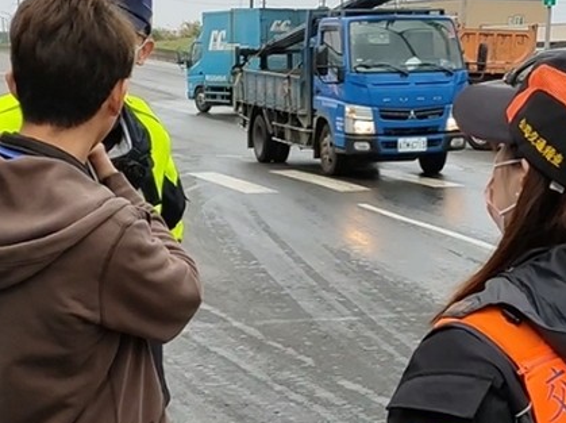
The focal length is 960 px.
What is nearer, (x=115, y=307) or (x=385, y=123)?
(x=115, y=307)

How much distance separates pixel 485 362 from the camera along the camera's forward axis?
133 centimetres

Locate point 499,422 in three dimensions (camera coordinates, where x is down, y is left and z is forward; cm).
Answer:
(29, -30, 132)

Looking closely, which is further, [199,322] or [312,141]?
[312,141]

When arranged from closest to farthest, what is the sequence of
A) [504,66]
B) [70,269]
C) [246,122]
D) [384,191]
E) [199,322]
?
1. [70,269]
2. [199,322]
3. [384,191]
4. [246,122]
5. [504,66]

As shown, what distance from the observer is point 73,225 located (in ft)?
5.77

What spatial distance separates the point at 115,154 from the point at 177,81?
4089 cm

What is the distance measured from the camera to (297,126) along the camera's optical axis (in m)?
15.8

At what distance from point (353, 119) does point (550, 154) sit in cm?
1255

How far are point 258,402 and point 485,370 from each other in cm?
411

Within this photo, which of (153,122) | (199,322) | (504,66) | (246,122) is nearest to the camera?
(153,122)

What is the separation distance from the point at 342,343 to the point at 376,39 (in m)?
8.67

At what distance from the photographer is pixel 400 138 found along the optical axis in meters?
14.1

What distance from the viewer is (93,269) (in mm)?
1783

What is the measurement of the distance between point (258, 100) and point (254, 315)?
10601mm

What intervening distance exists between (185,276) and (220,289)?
19.6 ft

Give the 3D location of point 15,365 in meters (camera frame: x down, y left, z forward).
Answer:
(0.29, 0.51, 1.84)

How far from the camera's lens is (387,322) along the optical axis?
267 inches

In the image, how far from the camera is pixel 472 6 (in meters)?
62.0

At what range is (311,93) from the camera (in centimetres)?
1515

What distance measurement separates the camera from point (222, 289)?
7840mm

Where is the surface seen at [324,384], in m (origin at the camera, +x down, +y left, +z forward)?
(1.01, -0.24, 5.58)

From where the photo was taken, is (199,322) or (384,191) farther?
(384,191)
